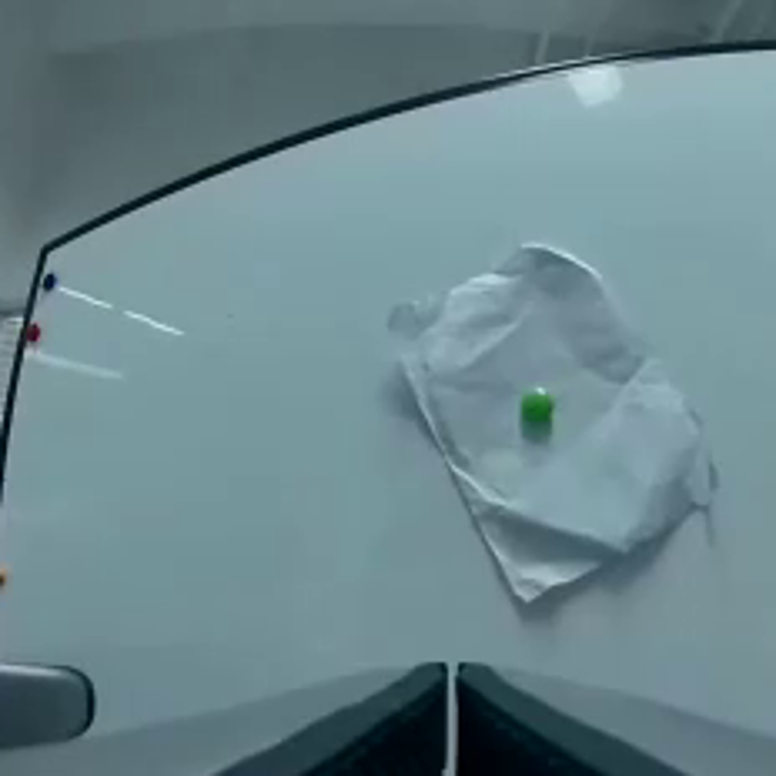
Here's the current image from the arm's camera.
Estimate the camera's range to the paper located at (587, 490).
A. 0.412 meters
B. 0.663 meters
A.
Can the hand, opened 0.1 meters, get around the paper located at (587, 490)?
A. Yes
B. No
B.
